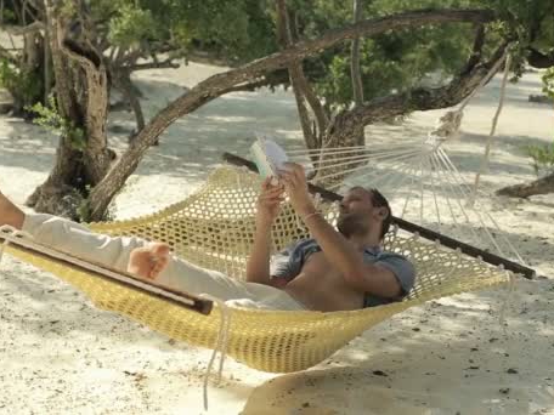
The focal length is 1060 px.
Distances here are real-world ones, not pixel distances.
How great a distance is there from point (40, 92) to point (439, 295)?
18.8 ft

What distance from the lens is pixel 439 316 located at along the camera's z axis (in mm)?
3426

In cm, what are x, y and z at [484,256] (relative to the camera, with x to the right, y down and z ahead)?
(57, 14, 295)

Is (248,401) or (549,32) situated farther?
(549,32)

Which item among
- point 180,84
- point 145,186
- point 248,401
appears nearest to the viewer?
point 248,401

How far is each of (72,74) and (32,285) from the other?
1039 mm

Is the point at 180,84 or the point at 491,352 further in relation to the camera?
the point at 180,84

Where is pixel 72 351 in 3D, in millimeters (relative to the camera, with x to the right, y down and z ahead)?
(-572, 403, 2961)

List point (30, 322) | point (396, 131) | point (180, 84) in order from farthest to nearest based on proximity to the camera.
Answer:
point (180, 84) > point (396, 131) > point (30, 322)

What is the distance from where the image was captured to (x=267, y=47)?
642cm

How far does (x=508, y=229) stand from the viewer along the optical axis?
4.79 meters

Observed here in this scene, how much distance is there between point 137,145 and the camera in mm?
3987

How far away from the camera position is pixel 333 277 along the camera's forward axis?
2.69m

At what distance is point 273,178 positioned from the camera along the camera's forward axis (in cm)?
263

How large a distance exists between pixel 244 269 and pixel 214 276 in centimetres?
51

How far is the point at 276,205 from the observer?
9.21 ft

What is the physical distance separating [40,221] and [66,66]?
1814 mm

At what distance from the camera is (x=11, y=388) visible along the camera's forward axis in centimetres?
266

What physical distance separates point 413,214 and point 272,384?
2532mm

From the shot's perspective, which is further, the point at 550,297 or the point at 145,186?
the point at 145,186

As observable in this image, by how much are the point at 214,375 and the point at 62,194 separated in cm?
189

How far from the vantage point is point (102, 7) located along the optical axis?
6.33 m

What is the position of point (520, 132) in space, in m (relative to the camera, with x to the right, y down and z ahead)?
(1.99, -0.61, 8.74)
